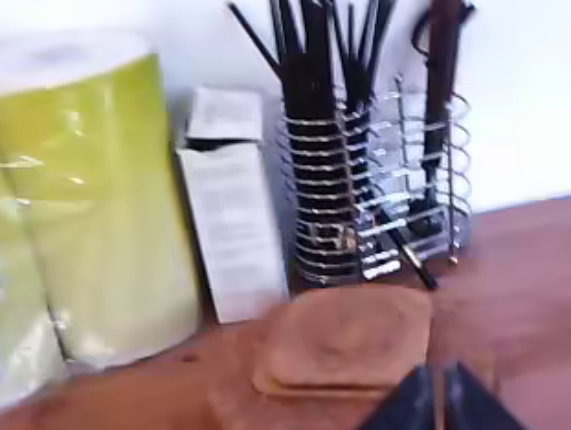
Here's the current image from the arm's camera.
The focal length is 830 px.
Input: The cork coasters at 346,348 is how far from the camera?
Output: ~0.525 m.
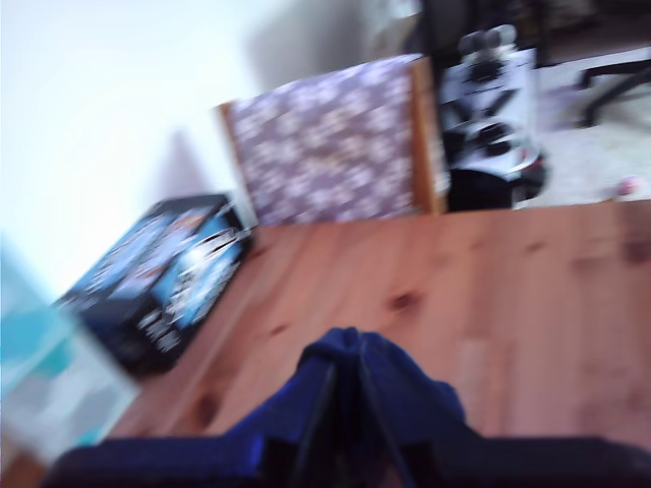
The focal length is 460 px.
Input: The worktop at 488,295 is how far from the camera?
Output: ~0.475 m.
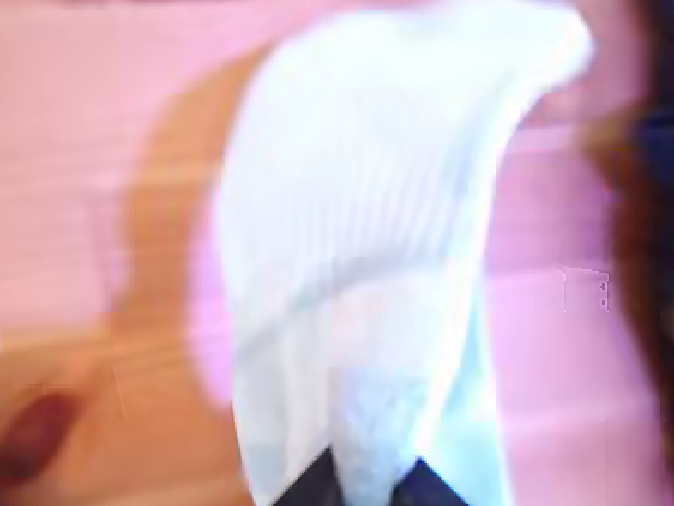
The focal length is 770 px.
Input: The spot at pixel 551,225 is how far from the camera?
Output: ~0.260 m.
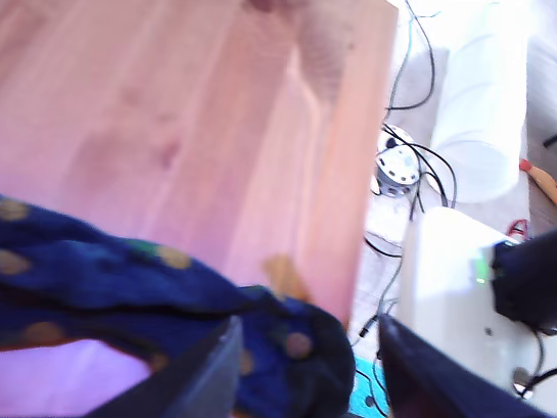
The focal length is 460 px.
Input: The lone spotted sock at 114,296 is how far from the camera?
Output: ~0.195 m.
